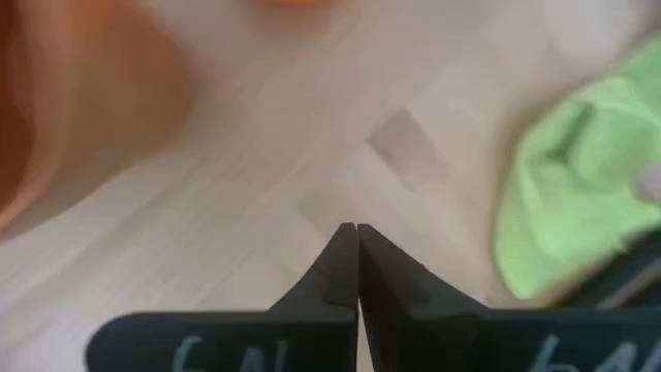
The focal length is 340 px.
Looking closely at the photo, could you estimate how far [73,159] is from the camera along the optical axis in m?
0.154

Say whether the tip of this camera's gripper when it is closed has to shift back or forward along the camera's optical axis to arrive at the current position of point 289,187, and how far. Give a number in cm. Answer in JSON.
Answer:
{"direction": "forward", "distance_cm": 6.1}

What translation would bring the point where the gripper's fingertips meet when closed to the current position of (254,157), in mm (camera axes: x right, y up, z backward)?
(-47, 33, -54)

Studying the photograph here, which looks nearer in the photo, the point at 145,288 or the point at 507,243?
the point at 145,288

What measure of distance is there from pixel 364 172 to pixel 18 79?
241 millimetres

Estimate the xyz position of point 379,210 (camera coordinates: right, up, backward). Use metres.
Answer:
(0.047, -0.023, -0.325)

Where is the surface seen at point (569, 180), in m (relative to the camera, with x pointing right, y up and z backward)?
(0.221, 0.006, -0.307)

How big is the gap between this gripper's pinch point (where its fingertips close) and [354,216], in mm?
216

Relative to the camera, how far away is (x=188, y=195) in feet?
0.531

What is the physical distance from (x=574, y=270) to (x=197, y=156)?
39.1 cm

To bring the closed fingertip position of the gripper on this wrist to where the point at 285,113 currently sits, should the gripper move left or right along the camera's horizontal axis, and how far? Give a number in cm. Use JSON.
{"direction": "left", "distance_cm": 3.2}

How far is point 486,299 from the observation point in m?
0.361

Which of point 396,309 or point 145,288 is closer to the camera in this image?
point 396,309

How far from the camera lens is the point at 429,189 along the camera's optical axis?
0.324m

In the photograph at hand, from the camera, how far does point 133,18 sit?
0.145 meters

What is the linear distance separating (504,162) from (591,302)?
189 millimetres

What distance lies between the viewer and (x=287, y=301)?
0.061 metres

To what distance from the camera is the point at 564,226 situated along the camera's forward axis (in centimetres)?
32.3

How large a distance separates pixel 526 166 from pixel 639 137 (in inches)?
3.32

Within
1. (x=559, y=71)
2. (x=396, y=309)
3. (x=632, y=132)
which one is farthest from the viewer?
(x=559, y=71)

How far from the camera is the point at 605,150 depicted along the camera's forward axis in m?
0.282

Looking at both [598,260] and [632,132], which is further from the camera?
[598,260]

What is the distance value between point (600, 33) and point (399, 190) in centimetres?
23.6

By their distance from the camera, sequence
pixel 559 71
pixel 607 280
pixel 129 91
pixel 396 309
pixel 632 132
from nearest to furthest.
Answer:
1. pixel 396 309
2. pixel 129 91
3. pixel 632 132
4. pixel 559 71
5. pixel 607 280

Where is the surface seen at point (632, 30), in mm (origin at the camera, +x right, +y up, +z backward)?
(282, 145, -311)

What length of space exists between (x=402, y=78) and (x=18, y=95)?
17.4 centimetres

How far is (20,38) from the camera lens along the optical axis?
0.467 feet
